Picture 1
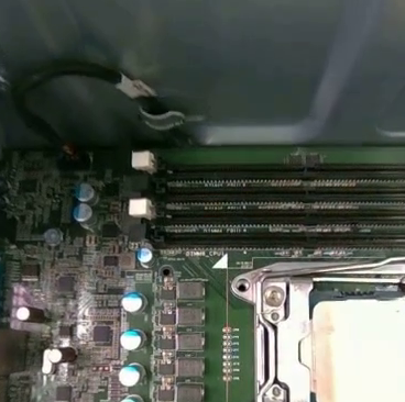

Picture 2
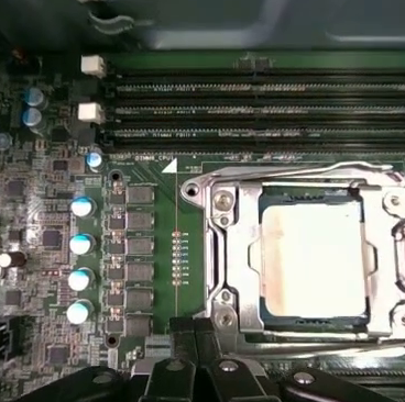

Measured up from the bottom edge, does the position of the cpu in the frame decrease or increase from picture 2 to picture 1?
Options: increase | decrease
decrease

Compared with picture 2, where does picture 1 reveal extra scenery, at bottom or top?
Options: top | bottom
top

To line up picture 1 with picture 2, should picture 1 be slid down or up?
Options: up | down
up

